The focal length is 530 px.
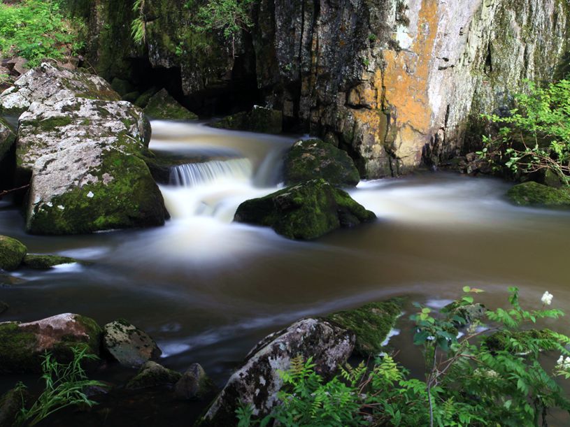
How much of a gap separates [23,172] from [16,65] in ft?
36.1

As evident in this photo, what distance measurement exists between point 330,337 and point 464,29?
28.6 ft

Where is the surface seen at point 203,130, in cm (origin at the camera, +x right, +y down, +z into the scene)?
(-178, -183, 1165)

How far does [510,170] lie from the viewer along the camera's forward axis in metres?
10.3

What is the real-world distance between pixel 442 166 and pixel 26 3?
16547 millimetres

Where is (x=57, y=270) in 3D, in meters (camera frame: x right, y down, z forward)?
(-2.46, 0.61, 5.81)

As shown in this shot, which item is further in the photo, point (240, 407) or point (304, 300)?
point (304, 300)

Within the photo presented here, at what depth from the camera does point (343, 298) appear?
5321 mm

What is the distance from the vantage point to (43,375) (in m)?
3.61

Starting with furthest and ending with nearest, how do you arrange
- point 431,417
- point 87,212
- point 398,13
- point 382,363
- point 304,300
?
point 398,13
point 87,212
point 304,300
point 382,363
point 431,417

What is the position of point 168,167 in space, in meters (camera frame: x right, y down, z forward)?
(-1.92, -0.76, 8.75)

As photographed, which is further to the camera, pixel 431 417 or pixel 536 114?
pixel 536 114

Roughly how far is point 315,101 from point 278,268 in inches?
212

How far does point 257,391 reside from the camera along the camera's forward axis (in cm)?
315

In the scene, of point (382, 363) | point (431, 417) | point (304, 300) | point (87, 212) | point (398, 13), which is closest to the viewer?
point (431, 417)

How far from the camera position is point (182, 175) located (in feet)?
28.8

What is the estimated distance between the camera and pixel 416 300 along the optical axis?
5.23m

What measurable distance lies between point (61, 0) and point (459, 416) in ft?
63.3

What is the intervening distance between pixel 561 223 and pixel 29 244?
24.4 feet

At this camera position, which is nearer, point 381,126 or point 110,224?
point 110,224

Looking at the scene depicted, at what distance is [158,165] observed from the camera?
8.68 meters

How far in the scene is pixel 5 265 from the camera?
5691 mm

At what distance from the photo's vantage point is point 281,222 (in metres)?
7.29
